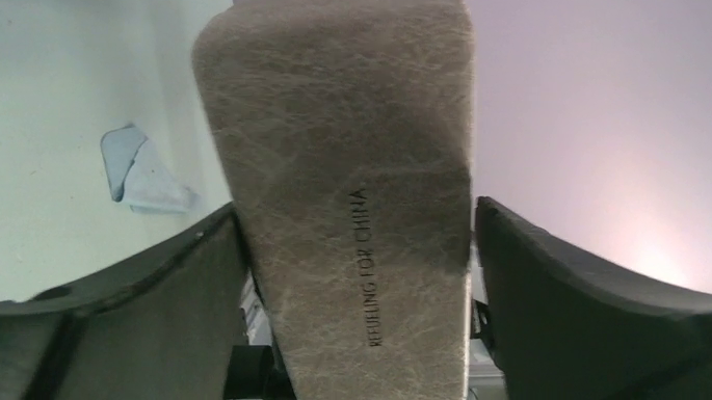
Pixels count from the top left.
The gripper must shift which way to line up with the cloth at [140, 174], left or right?
Left
The case within 8.1 centimetres of the fingers' ends? Answer yes or no.
Yes
What depth would a depth sensor at the camera report for the cloth, in centimeters? Round it. Write numbers in words.
Forty-three centimetres
